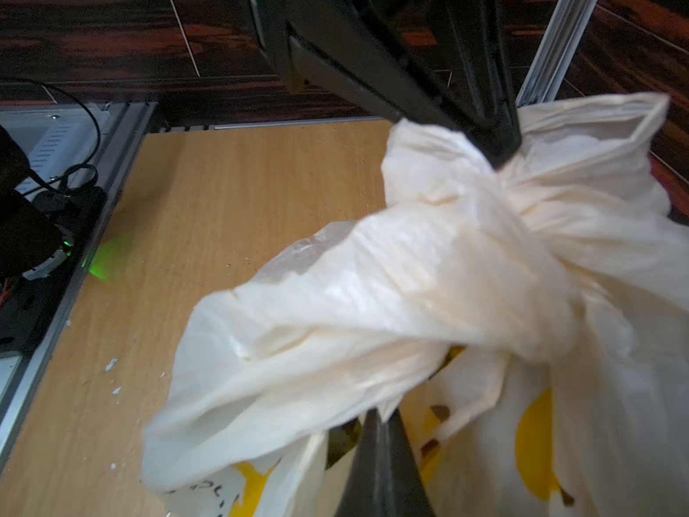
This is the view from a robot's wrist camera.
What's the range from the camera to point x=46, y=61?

approx. 0.498 meters

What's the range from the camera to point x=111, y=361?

approx. 0.290 meters

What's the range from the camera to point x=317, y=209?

approx. 0.396 meters

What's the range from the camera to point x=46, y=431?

approx. 0.260 meters

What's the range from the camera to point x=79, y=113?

approx. 0.525 meters

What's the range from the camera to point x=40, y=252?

approx. 0.321 meters

